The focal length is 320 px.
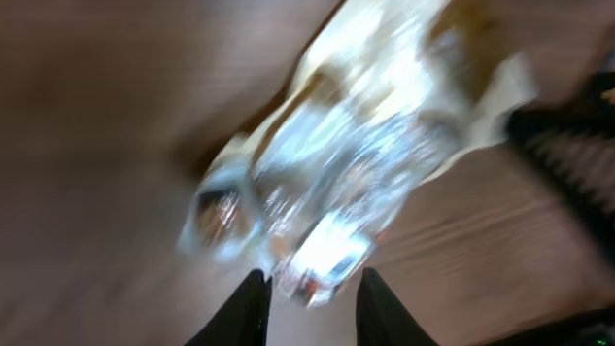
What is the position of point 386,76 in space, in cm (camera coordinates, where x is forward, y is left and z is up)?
(17.9, -4.5, 5.5)

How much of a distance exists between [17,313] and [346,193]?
221mm

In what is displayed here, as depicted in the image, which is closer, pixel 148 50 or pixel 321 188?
pixel 148 50

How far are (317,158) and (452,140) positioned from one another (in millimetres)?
93

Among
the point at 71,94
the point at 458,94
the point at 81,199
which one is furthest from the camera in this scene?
the point at 458,94

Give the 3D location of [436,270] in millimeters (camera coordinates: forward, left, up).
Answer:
(289, -119, -90)

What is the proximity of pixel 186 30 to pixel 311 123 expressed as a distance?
7.8cm

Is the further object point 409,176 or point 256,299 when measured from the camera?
point 409,176

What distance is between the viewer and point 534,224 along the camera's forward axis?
296mm

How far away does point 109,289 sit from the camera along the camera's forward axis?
208 mm

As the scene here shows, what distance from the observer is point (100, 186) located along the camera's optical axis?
0.582 feet

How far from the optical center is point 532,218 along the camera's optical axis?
0.292 metres

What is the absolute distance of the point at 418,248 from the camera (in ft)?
0.882

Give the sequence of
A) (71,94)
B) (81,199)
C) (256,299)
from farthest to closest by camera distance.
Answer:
(81,199)
(71,94)
(256,299)

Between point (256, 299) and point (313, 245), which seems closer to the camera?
point (256, 299)

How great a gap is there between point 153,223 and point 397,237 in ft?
0.596

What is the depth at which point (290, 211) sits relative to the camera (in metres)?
0.186

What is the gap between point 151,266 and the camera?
0.684ft

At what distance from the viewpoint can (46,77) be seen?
149 mm

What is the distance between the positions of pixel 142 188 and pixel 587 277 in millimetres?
479

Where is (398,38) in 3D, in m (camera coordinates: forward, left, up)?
(0.176, -0.051, 0.075)

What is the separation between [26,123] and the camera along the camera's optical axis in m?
0.155

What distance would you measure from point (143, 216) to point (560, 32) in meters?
0.299
